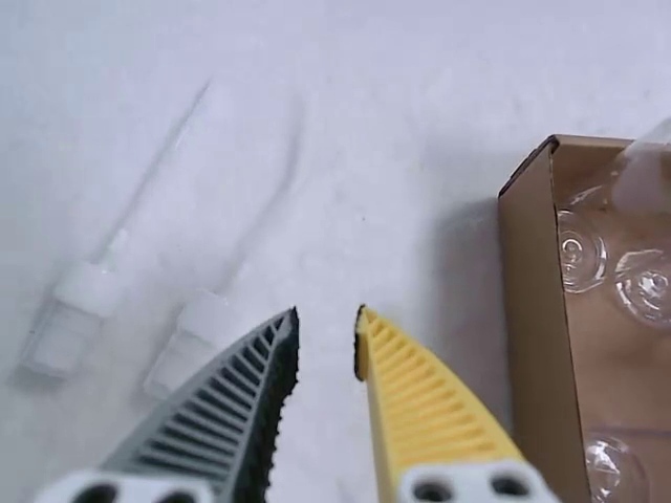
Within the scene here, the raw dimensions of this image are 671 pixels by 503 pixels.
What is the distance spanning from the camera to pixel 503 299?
214 millimetres

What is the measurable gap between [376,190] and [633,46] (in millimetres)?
184

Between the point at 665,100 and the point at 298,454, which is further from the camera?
the point at 665,100

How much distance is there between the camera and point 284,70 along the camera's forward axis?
0.808 ft

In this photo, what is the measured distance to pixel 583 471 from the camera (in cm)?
14.3

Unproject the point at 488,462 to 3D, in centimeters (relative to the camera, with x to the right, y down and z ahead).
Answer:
(2.5, 3.5, 7.9)

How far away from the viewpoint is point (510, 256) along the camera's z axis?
212 millimetres

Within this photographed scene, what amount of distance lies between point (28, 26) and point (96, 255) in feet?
0.440

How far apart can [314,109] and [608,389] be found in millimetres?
186

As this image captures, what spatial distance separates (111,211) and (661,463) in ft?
0.842

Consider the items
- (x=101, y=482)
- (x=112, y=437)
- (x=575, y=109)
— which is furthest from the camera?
(x=575, y=109)

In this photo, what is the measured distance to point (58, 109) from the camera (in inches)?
8.86

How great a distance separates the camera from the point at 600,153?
0.191m

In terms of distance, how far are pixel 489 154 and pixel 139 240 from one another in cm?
17.2

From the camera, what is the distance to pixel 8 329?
0.188 meters

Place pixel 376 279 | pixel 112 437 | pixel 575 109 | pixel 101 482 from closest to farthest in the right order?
pixel 101 482 < pixel 112 437 < pixel 376 279 < pixel 575 109

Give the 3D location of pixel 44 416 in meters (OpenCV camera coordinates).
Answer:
(-0.109, 0.061, 0.179)

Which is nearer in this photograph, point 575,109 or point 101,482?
point 101,482

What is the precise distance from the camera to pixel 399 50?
0.258 metres

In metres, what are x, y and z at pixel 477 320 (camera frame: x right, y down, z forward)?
(0.063, 0.029, 0.209)

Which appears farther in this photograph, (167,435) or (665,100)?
(665,100)

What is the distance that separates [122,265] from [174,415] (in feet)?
0.435

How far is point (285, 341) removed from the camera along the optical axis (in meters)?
0.114
